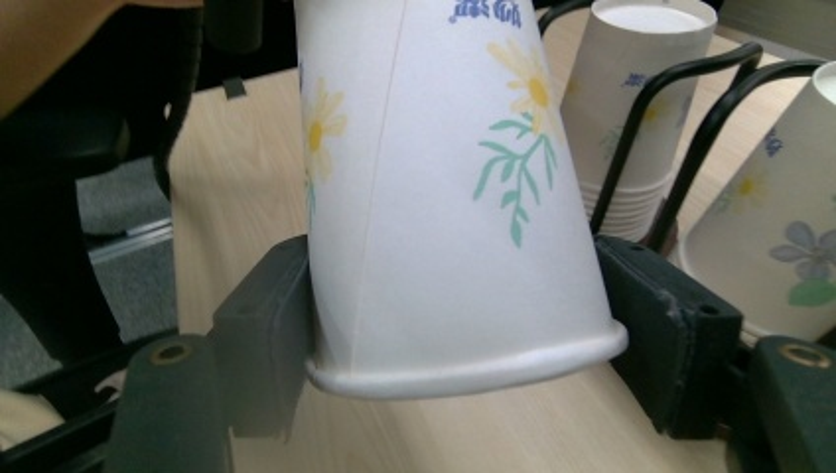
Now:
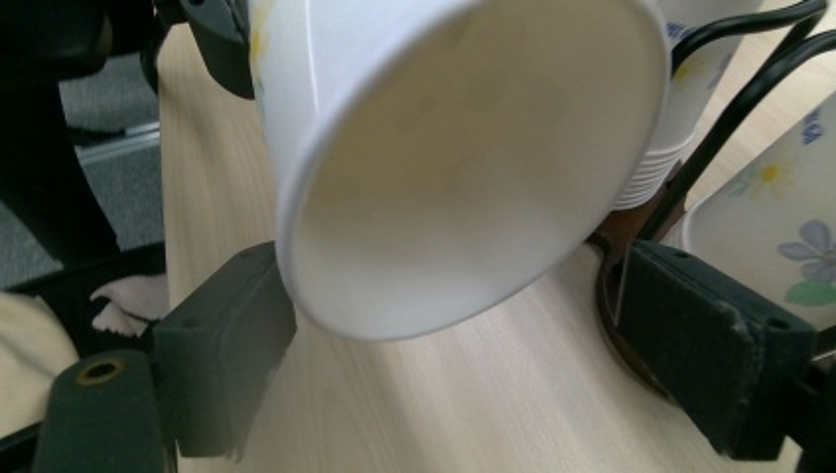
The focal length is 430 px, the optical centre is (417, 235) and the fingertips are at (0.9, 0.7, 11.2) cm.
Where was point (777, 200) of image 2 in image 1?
[758, 209]
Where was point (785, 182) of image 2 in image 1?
[761, 192]
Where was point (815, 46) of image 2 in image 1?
[760, 77]
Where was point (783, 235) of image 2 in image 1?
[771, 240]
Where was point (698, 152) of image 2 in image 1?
[677, 183]
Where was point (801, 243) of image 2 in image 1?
[789, 245]
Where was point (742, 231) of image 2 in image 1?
[733, 244]
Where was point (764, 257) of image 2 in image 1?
[759, 264]
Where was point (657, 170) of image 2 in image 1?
[645, 206]
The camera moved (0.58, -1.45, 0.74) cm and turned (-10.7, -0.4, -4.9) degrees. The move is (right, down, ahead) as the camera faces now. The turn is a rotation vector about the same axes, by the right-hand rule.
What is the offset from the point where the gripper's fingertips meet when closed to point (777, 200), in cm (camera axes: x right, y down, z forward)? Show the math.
Same point in image 1: (758, 209)
Lens distortion: small
Without the rotation = (758, 209) rotated by (10.7, 0.4, 4.9) degrees = (775, 157)
Disparity in y = 157 − 200 = -43 px
Pixels from centre = 157 − 235 = -78 px
Depth = (focal length × move down − pixels from centre × move ahead) ÷ disparity = (430 × (-1.45) − (-78) × 0.74) ÷ (-43) = (-623.5 − (-57.72)) ÷ (-43) = -565.78 ÷ (-43) = 13.2 cm
Right of the camera ≈ 11.2 cm
Down from the camera ≈ -1.1 cm
From the fingertips = (right, down, depth) − fingertips = (11.2, -1.1, 13.2) − (0.9, 0.7, 11.2) = (10.3, -1.8, 2.0) cm
Is that point where the fingertips would close? no
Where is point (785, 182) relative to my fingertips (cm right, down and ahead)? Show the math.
Same point in image 1: (761, 192)
Lens distortion: small
Without the rotation = (761, 192) rotated by (10.7, 0.4, 4.9) degrees = (783, 139)
Disparity in y = 139 − 182 = -43 px
Pixels from centre = 139 − 235 = -96 px
Depth = (focal length × move down − pixels from centre × move ahead) ÷ disparity = (430 × (-1.45) − (-96) × 0.74) ÷ (-43) = (-623.5 − (-71.04)) ÷ (-43) = -552.46 ÷ (-43) = 12.8 cm
Right of the camera ≈ 11.1 cm
Down from the camera ≈ -1.6 cm
From the fingertips = (right, down, depth) − fingertips = (11.1, -1.6, 12.8) − (0.9, 0.7, 11.2) = (10.2, -2.3, 1.6) cm
Is that point where the fingertips would close? no
